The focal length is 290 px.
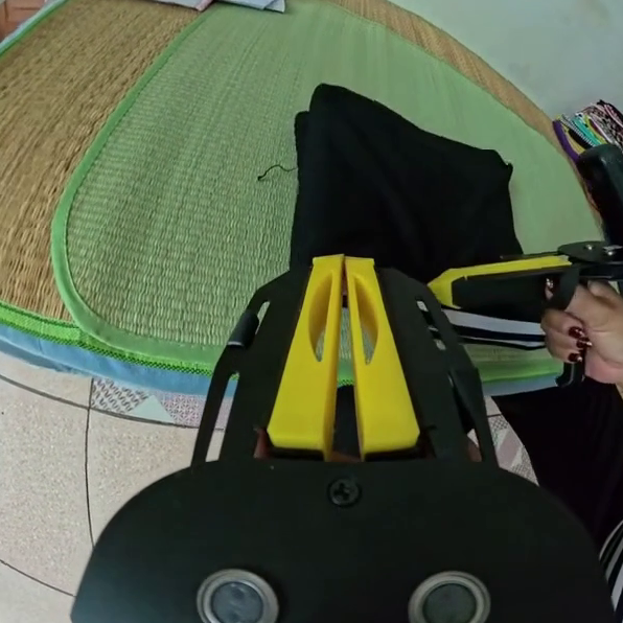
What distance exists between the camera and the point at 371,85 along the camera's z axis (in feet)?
1.127

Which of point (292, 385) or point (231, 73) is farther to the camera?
point (231, 73)

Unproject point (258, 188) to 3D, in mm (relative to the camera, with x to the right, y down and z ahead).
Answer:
(-50, -110, 250)

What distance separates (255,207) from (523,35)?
108.4cm

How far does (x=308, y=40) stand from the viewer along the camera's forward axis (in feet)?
1.086

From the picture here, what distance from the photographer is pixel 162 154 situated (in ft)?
0.743

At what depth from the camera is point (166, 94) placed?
9.43 inches

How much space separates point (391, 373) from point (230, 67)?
1.273 feet

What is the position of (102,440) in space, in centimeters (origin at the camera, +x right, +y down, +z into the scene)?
(-51.8, 33.2, 60.1)

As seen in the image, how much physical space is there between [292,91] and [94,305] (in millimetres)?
313

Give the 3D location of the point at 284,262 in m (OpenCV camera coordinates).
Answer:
(-0.022, -0.040, 0.239)

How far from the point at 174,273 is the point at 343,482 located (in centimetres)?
20.3

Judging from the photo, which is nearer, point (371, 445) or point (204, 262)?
point (371, 445)

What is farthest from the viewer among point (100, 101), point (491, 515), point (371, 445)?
point (100, 101)

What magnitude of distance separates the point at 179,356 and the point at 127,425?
611mm

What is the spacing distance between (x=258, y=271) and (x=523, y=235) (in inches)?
16.15

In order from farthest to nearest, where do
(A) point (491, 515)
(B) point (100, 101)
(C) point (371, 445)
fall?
(B) point (100, 101) → (C) point (371, 445) → (A) point (491, 515)

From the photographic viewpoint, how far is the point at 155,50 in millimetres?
247

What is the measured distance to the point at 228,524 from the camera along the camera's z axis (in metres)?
0.048

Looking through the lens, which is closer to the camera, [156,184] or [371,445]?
[371,445]

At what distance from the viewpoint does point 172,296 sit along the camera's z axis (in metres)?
0.209

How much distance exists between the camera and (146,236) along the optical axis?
0.688 feet

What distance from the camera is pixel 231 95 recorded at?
265 mm
